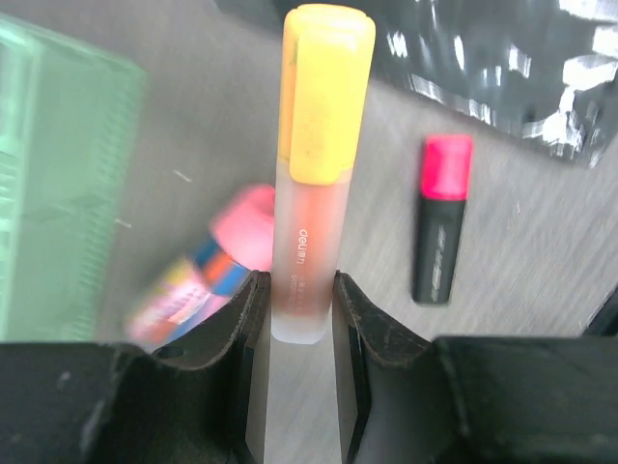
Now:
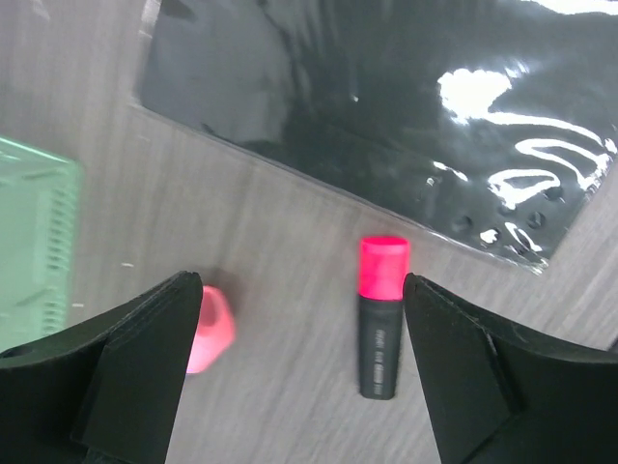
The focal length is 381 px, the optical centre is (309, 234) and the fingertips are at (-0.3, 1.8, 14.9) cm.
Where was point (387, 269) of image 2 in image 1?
[451, 167]
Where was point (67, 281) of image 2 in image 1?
[117, 196]
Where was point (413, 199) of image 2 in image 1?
[481, 89]
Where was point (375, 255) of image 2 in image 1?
[439, 154]
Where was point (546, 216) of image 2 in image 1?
[604, 104]
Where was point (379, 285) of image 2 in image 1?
[442, 183]
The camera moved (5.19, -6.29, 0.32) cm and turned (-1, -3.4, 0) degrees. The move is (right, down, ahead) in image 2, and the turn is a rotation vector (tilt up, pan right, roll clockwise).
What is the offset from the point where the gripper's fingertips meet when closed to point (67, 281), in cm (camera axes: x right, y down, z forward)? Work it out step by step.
Same point in image 1: (117, 196)
Lens distortion: small
Corrected for the turn = (117, 196) rotated by (1, 3.4, 0) degrees = (144, 190)
Shift in y = 190 − 281 = -91 px
Pixels from centre = 190 − 234 = -44 px
Depth = (focal length × move down − pixels from centre × move ahead) ÷ shift = (381 × (-6.29) − (-44) × 0.32) ÷ (-91) = (-2396.49 − (-14.08)) ÷ (-91) = -2382.41 ÷ (-91) = 26.2 cm
Right of the camera ≈ -16.9 cm
Down from the camera ≈ 3.3 cm
Offset = (right, down, depth) − fingertips = (-16.9, 3.3, 26.2) − (-0.3, 1.8, 14.9) = (-16.6, 1.5, 11.3) cm
Between the fingers? no
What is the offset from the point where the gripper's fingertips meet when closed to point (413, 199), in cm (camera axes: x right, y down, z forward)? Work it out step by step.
Same point in image 1: (481, 89)
Lens distortion: small
Corrected for the turn = (481, 89) rotated by (1, 3.4, 0) degrees = (510, 77)
Shift in y = 77 − 199 = -122 px
Pixels from centre = 77 − 234 = -157 px
Depth = (focal length × move down − pixels from centre × move ahead) ÷ shift = (381 × (-6.29) − (-157) × 0.32) ÷ (-122) = (-2396.49 − (-50.24)) ÷ (-122) = -2346.25 ÷ (-122) = 19.2 cm
Right of the camera = (x − centre x) × depth ÷ focal length = (413 − 309) × 19.2 ÷ 381 = 5.2 cm
Down from the camera = (y − centre y) × depth ÷ focal length = (199 − 234) × 19.2 ÷ 381 = -1.8 cm
Offset = (right, down, depth) − fingertips = (5.2, -1.8, 19.2) − (-0.3, 1.8, 14.9) = (5.5, -3.6, 4.3) cm
Between the fingers? no
